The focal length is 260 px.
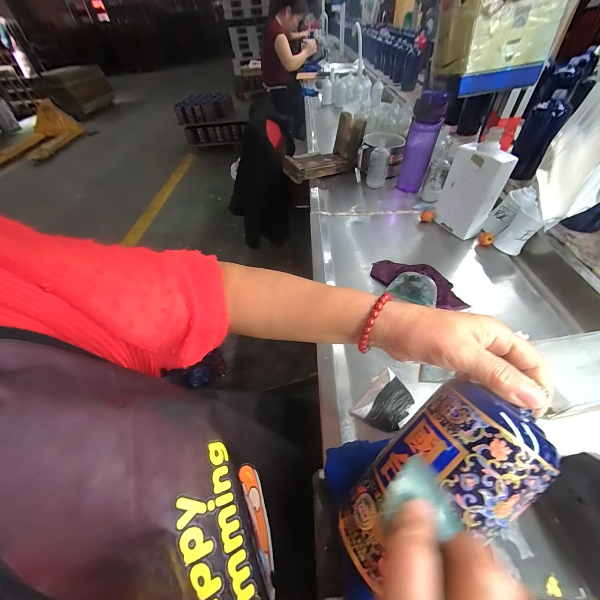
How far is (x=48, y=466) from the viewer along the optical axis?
132 millimetres

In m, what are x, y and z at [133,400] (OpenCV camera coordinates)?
(-0.116, 0.070, 0.184)

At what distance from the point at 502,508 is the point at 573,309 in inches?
18.68

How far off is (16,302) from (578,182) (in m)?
0.605

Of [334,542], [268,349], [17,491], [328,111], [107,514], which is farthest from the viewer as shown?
[328,111]

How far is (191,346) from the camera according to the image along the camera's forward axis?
271mm

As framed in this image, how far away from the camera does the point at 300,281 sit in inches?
11.12

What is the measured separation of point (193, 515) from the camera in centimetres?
18.4

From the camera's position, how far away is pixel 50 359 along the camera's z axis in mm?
159

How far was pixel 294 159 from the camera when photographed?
83.9 centimetres

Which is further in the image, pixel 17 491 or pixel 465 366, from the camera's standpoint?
pixel 465 366

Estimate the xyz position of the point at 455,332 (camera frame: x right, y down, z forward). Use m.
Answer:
(0.118, 0.025, 0.202)

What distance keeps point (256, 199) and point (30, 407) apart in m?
1.314

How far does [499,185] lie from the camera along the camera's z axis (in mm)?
527

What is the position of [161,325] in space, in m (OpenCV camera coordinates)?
(-0.119, 0.021, 0.227)

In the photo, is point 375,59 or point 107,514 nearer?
point 107,514

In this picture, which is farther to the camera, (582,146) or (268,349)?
(268,349)

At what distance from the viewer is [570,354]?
358 mm

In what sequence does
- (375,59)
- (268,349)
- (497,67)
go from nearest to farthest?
(497,67)
(268,349)
(375,59)

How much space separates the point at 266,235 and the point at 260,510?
132.5 cm

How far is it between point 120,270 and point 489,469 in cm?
30.4

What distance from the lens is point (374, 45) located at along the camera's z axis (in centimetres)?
210.2

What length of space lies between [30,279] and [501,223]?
77.3 centimetres
